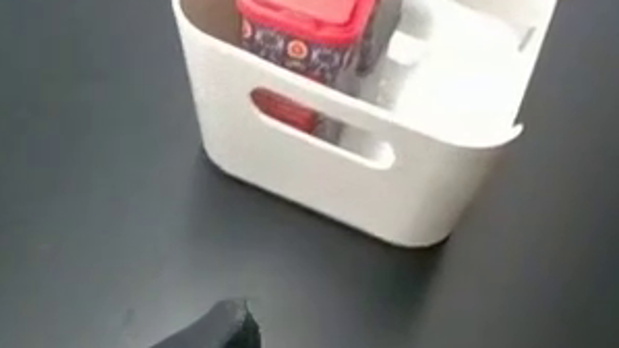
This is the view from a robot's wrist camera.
pixel (280,183)-pixel (15,346) closer to camera:
pixel (15,346)
closer to camera (pixel (468,152) vs pixel (305,270)):
pixel (468,152)
pixel (61,332) camera depth (cm):
25.8
